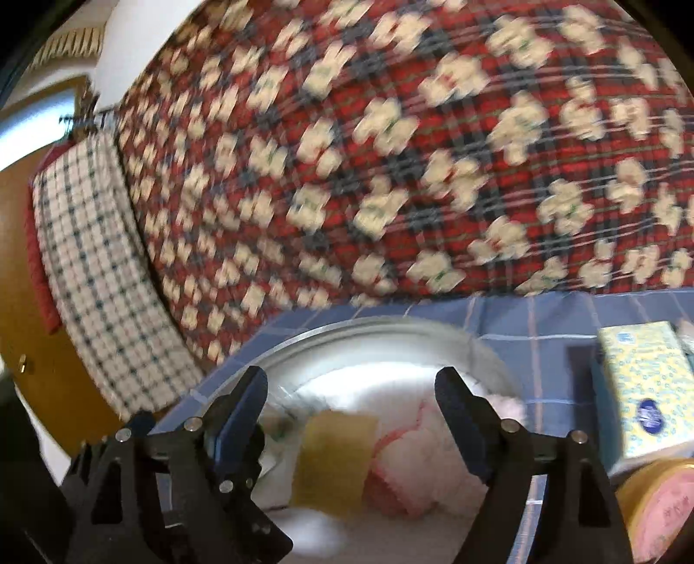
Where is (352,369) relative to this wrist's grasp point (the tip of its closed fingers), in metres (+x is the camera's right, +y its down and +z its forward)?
(0.002, 0.044, 0.170)

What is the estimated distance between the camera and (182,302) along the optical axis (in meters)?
0.703

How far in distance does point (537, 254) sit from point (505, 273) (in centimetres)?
5.2

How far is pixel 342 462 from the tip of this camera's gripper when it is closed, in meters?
0.057

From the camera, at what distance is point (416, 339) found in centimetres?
25.4

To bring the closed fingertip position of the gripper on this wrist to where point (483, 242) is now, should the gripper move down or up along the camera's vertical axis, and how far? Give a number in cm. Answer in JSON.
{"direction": "up", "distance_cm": 10.7}

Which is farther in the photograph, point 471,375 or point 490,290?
point 490,290

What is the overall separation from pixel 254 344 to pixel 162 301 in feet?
1.727

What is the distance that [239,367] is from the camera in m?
0.392

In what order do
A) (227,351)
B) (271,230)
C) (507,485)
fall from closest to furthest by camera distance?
(507,485) → (271,230) → (227,351)

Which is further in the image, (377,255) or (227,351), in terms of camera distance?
(227,351)

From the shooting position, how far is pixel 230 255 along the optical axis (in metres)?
0.565

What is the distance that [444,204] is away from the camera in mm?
294

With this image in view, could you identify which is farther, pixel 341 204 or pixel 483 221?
pixel 341 204

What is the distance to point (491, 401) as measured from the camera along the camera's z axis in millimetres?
118

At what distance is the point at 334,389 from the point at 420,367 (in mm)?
96

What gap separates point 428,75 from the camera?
21.1 cm

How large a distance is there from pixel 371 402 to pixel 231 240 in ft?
1.508

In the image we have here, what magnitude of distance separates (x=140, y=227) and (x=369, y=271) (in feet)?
2.520

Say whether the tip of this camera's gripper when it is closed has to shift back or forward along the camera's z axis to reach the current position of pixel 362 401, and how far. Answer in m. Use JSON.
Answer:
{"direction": "forward", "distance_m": 0.124}

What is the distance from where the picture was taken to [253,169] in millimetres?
375

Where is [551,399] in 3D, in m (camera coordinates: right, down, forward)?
(0.176, 0.087, 0.171)

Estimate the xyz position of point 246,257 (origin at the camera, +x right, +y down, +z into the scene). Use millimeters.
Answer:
(-224, -90, 539)

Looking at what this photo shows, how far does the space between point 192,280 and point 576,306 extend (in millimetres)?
843

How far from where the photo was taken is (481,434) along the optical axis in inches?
2.72

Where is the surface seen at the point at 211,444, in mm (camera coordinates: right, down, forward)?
(-44, 46, 67)

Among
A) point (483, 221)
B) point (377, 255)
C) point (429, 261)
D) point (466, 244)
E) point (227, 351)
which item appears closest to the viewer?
point (483, 221)
